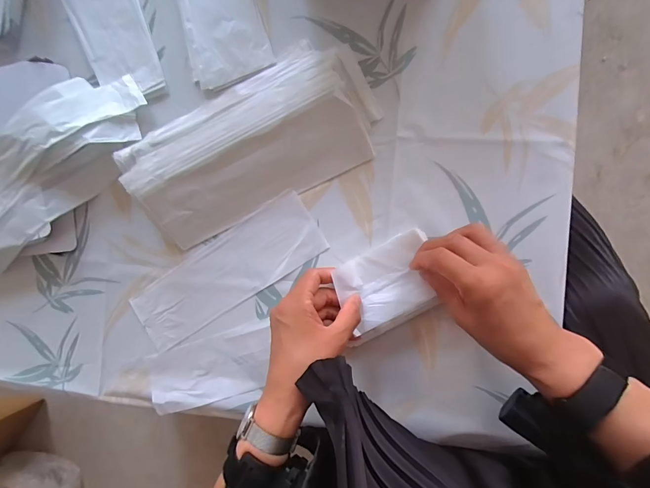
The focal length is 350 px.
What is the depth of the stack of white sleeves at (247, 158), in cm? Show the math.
Opposite edges: (135, 198), (367, 83)
Actual span ~ 28.8 cm
Span in pixels = sqrt((367 - 135)**2 + (198 - 83)**2) = 259 px
Depth = focal length * actual span / span in pixels = 350 * 28.8 / 259 = 38.9 cm
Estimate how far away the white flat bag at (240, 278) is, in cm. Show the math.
Opposite edges: (143, 326), (312, 217)
Actual span ~ 24.1 cm
Span in pixels = sqrt((312 - 143)**2 + (326 - 217)**2) = 201 px
Depth = focal length * actual span / span in pixels = 350 * 24.1 / 201 = 42.0 cm
